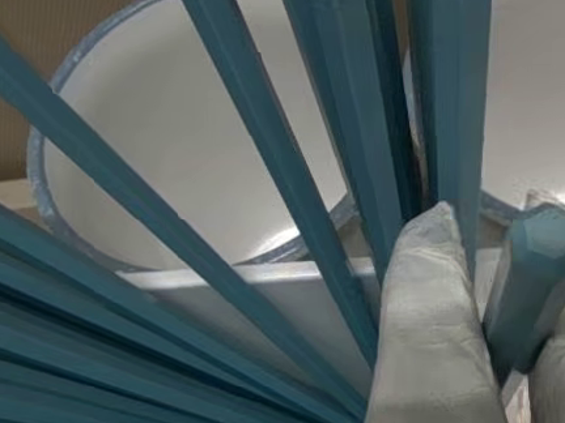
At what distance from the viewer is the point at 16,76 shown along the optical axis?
14.6 centimetres

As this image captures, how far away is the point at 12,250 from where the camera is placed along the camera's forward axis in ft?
0.555

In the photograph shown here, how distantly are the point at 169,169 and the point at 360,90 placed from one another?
179 mm

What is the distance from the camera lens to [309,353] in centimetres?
20.8

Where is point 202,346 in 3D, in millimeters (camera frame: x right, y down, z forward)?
(-17, 30, 193)

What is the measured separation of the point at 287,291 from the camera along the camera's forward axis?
198 mm

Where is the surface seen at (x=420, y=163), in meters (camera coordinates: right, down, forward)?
(0.022, -0.008, 0.133)

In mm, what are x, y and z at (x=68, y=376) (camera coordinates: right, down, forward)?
(-40, 32, 171)

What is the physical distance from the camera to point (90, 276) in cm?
17.6

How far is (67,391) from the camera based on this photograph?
0.169 m

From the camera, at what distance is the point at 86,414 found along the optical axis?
0.558ft

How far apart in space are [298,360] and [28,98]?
93 mm

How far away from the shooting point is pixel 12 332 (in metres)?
0.160

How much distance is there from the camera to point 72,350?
0.550ft

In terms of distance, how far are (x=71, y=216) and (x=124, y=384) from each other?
3.14 inches
